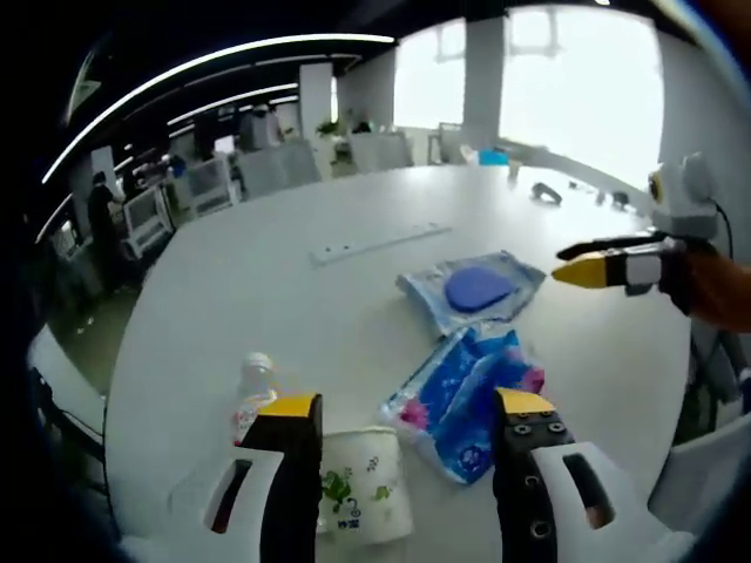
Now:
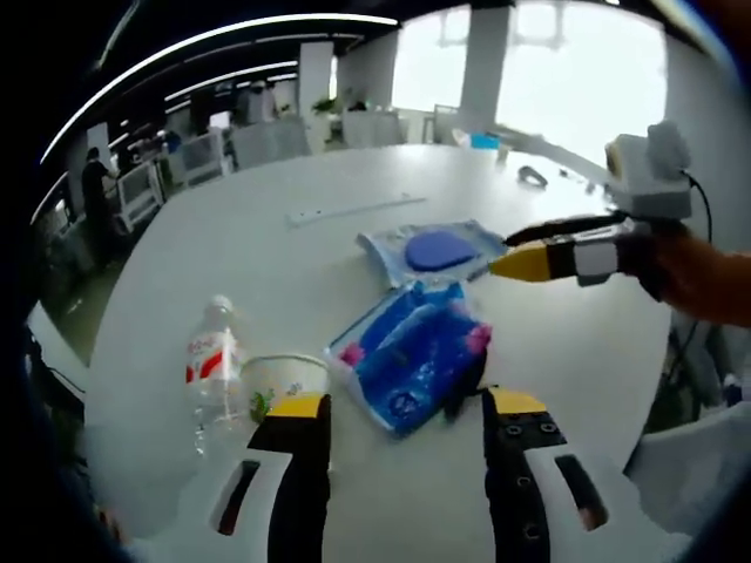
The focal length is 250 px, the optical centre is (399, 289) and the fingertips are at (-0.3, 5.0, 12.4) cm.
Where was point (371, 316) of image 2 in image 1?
[426, 368]
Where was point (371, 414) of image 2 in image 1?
[444, 470]
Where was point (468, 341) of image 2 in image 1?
[524, 387]
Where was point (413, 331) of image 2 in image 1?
[478, 386]
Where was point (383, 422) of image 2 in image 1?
[456, 477]
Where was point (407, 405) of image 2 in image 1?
[475, 456]
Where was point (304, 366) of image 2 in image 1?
[377, 438]
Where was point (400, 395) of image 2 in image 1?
[468, 448]
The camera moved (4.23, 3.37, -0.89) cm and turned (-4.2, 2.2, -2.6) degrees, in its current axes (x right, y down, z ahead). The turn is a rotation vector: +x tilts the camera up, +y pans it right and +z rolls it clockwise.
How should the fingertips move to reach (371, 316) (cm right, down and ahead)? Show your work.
Same point in image 1: (426, 368)
Lens distortion: small
Without the rotation = (426, 368) rotated by (4.2, -2.2, 2.6) degrees = (413, 349)
Shift in x = 413 − 371 = 42 px
Pixels from centre = 413 − 399 = 14 px
Depth = (focal length × move right − pixels from centre × move ahead) / shift = (250 × 4.23 − 14 × (-0.89)) / 42 = (1057.5 − (-12.46)) / 42 = 1069.96 / 42 = 25.5 cm
Right of the camera = (x − centre x) × depth / focal length = (371 − 399) × 25.5 / 250 = -2.9 cm
Down from the camera = (y − centre y) × depth / focal length = (316 − 289) × 25.5 / 250 = 2.8 cm
Offset = (right, down, depth) − fingertips = (-2.9, 2.8, 25.5) − (-0.3, 5.0, 12.4) = (-2.6, -2.2, 13.1) cm
Between the fingers? no
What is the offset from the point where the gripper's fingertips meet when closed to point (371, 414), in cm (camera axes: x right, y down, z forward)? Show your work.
Same point in image 1: (444, 470)
Lens distortion: too large to triangulate
Depth by eye ≈ 19.2 cm
Right of the camera ≈ -2.4 cm
Down from the camera ≈ 10.6 cm
Offset = (right, down, depth) − fingertips = (-2.4, 10.6, 19.2) − (-0.3, 5.0, 12.4) = (-2.1, 5.6, 6.8) cm
Between the fingers? no
